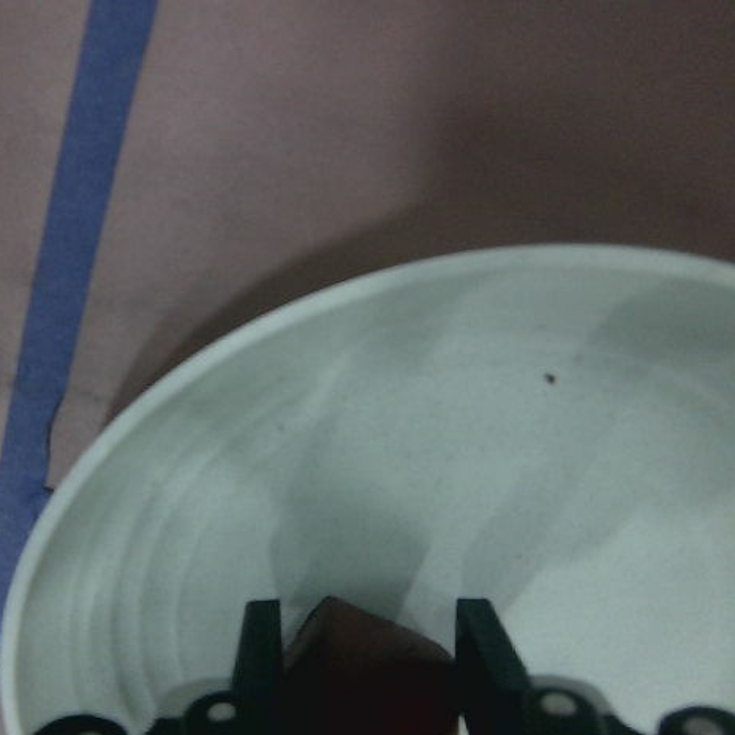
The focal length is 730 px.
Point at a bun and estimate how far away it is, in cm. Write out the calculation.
Pixel: (358, 678)
Opposite edges: (290, 678), (448, 678)
Size in pixels = 448 - 290 = 158 px
Physical size: about 3.2 cm
Distance = focal length * physical size / size in pixels = 730 * 3.2 / 158 = 14.8 cm
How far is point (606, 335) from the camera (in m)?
0.13
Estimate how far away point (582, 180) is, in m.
0.13
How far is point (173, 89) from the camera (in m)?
0.12
